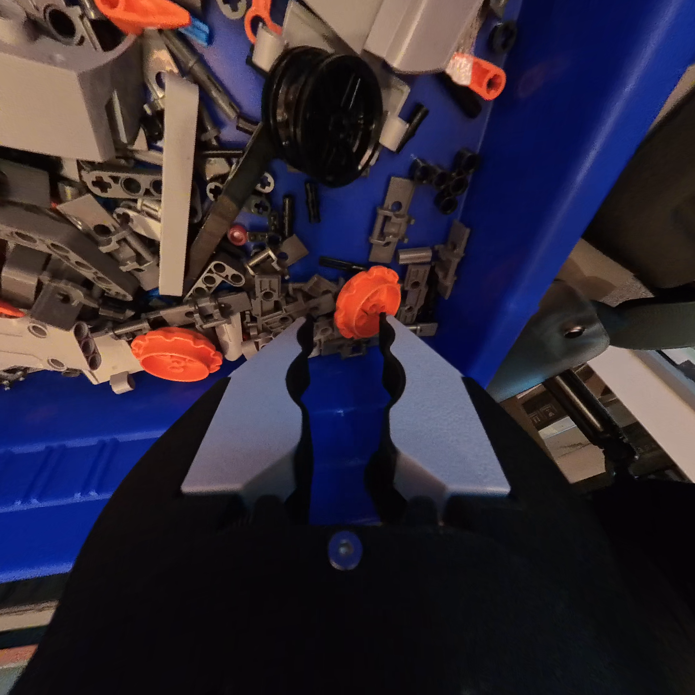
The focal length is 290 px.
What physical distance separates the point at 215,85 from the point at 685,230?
207 mm

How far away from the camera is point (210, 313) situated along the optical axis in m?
0.141

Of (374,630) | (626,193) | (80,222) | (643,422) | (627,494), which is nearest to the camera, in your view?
(374,630)

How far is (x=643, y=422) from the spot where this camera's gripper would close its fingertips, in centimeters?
167.4

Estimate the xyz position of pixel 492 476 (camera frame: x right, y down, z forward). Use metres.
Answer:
(0.032, 0.029, 0.065)

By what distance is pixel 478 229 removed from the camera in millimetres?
125

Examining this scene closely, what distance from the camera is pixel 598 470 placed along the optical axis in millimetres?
1995

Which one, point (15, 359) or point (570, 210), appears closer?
point (570, 210)

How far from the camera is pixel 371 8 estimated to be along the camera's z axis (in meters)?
0.077

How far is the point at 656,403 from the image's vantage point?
3.899 ft

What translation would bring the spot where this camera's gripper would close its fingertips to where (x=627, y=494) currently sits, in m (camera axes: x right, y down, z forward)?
(0.241, 0.142, 0.099)

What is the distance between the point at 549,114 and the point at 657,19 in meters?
0.026

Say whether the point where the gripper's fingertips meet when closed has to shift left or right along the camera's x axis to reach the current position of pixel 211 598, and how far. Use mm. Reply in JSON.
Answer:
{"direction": "left", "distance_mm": 21}

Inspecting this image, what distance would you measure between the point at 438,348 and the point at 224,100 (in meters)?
0.149

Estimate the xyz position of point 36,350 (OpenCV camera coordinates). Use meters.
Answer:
(-0.119, 0.001, 0.112)

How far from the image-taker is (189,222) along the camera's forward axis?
0.112 m

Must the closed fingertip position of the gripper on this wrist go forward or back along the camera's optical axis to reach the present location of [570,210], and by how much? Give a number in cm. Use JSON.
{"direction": "back", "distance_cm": 6.3}

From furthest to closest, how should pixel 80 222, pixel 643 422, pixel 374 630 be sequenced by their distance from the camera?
pixel 643 422 → pixel 80 222 → pixel 374 630

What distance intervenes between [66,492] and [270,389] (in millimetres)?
119

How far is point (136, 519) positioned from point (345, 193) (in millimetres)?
123

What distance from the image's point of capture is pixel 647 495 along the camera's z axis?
0.791ft

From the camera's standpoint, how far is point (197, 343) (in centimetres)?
13.8

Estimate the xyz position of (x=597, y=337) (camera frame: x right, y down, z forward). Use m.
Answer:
(0.160, -0.006, 0.187)

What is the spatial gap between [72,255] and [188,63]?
0.224 ft

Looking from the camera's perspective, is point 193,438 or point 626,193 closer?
point 193,438

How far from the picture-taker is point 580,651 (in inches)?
1.54
